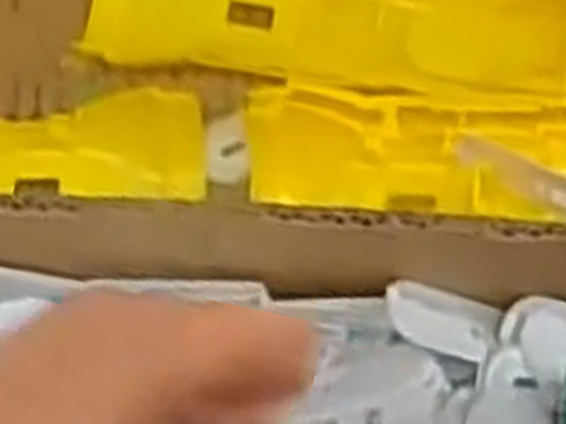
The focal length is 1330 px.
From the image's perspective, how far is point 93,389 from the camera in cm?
21.3

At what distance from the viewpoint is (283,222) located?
0.321 m

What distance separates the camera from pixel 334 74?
423 mm

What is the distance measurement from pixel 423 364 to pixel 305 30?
125 mm

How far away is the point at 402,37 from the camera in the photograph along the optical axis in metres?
0.421

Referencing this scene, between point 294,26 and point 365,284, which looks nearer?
point 365,284

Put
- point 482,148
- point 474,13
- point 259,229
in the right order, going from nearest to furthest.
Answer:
point 259,229, point 482,148, point 474,13

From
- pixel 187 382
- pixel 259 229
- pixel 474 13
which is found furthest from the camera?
pixel 474 13

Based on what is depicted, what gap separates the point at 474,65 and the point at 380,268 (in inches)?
4.22

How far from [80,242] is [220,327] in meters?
0.107

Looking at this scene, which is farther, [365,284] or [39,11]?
[39,11]

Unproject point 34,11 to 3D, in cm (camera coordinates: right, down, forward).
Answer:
(-8.2, -6.6, 43.8)

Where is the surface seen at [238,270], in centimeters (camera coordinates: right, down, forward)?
(-1.1, 1.4, 33.4)

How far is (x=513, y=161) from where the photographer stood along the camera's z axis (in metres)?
0.365

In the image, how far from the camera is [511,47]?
417mm

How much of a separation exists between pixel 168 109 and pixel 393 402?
4.64 inches

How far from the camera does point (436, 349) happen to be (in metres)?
0.349

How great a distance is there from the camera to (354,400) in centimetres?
35.1

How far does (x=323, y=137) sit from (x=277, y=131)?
1.4cm

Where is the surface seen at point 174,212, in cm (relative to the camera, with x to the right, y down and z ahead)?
(-2.6, 0.0, 32.4)

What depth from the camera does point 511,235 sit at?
317 mm

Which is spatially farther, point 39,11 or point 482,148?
point 39,11

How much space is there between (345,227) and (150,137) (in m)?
0.112
